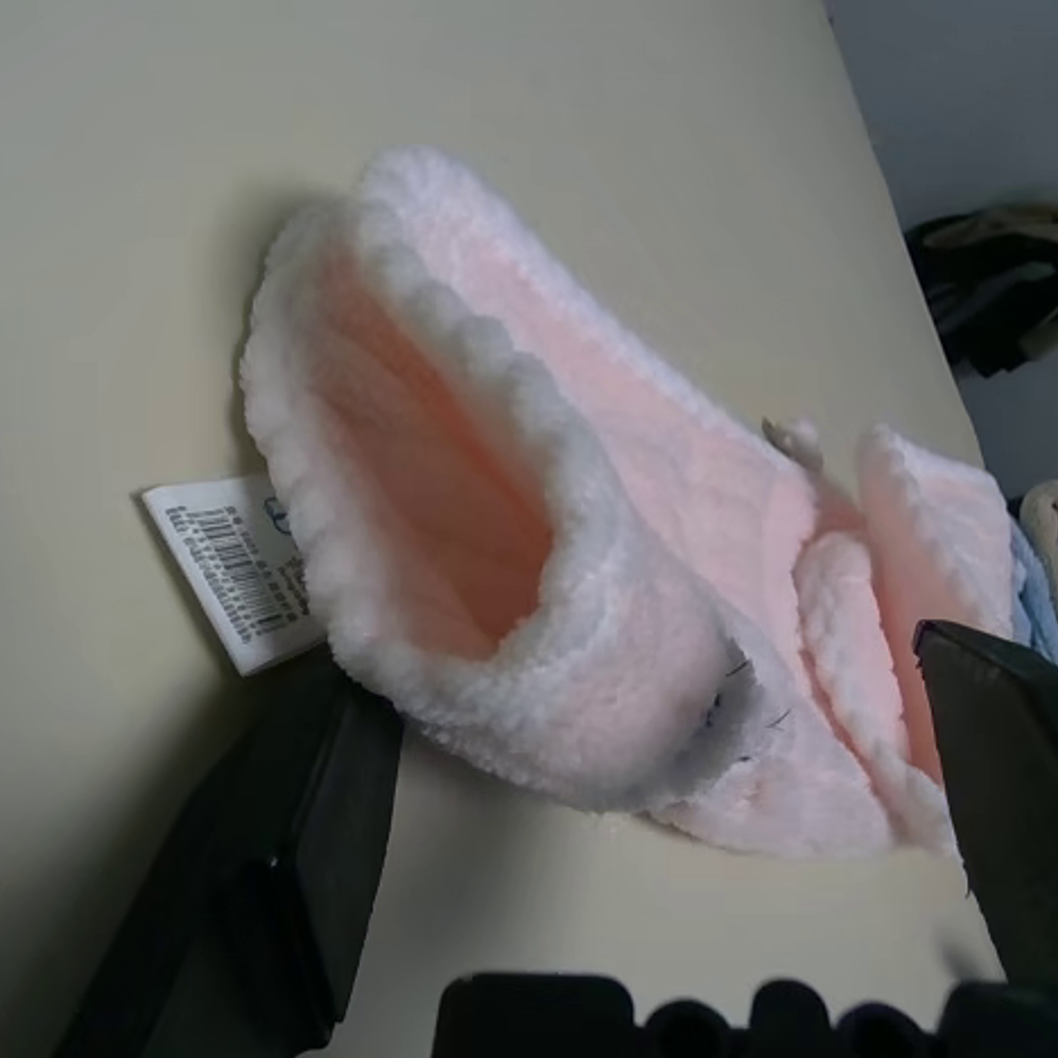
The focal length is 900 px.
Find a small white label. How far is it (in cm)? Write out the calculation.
Pixel: (227, 530)
Opposite edges: (203, 485), (293, 655)
Span in pixels = √((293 − 203)² + (655 − 485)²) = 192 px
True span ≈ 2.4 cm
Distance from the camera = focal length × true span ÷ span in pixels = 900 × 2.4 ÷ 192 = 11.2 cm
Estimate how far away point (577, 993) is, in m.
0.064
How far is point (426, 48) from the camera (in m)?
0.196
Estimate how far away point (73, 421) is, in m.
0.100
